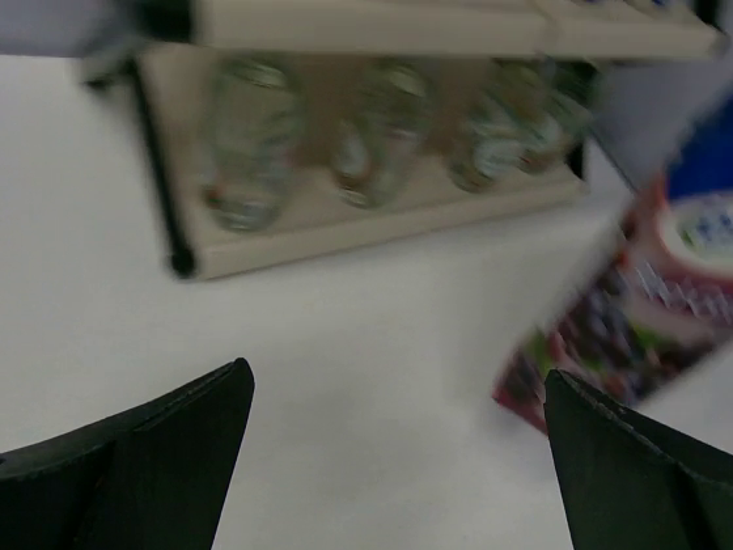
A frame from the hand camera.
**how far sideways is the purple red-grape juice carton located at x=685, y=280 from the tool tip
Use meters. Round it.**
0.12 m right

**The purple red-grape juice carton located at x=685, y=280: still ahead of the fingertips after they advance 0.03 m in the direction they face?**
yes

